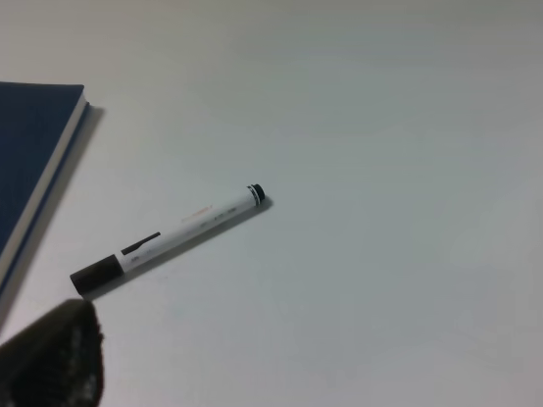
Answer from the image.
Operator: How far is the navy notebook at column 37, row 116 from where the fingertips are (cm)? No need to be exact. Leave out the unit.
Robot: 43
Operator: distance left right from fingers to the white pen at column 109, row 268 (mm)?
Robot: 136 left
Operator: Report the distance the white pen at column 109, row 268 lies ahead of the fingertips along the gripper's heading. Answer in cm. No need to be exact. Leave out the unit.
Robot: 25
